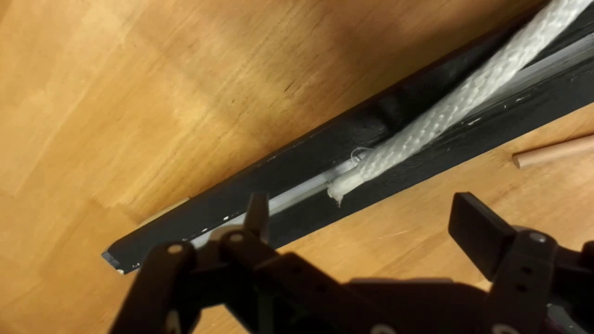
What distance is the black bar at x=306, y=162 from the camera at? 0.237m.
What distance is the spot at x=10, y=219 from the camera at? 0.353m.
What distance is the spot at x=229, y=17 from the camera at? 0.255m.
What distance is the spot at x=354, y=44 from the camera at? 0.257m.
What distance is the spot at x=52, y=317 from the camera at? 0.414m.
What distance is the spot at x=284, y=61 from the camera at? 0.265m.
